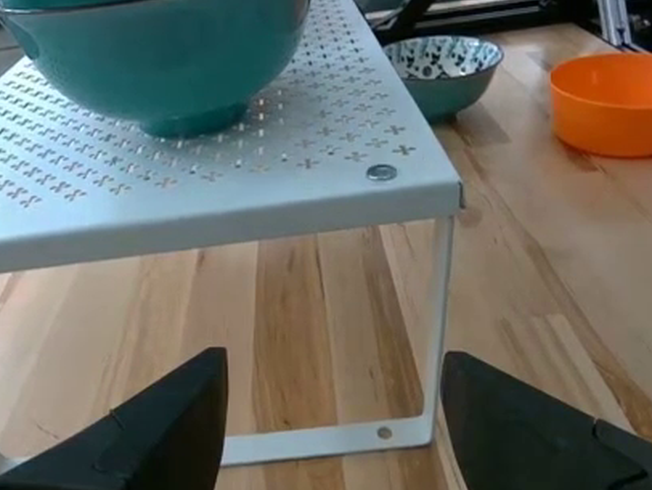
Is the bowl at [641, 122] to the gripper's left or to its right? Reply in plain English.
Measured against the claw, the bowl at [641, 122] lies right.

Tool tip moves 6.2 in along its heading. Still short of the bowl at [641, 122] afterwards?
yes

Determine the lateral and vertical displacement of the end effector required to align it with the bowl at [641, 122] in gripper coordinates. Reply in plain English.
Aligning the claw with the bowl at [641, 122] in the gripper frame takes 9.4 in to the right and 1.6 in up.

